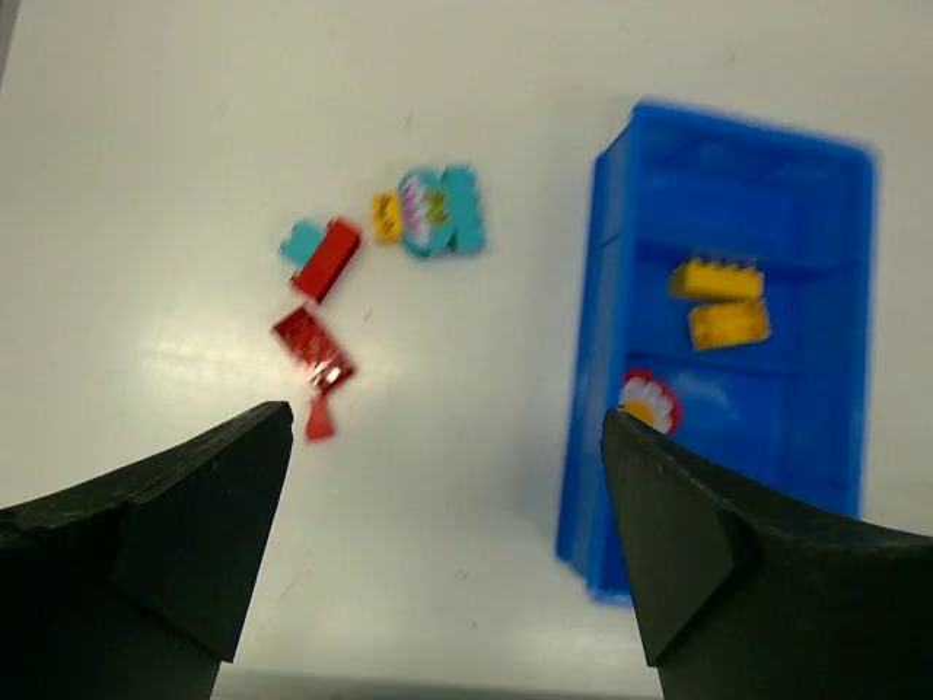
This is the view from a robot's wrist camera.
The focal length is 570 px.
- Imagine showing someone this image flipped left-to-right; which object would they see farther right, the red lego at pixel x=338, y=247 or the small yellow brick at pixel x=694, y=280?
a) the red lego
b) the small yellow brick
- a
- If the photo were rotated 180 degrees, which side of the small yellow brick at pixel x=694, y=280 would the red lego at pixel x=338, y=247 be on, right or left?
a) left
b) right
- b
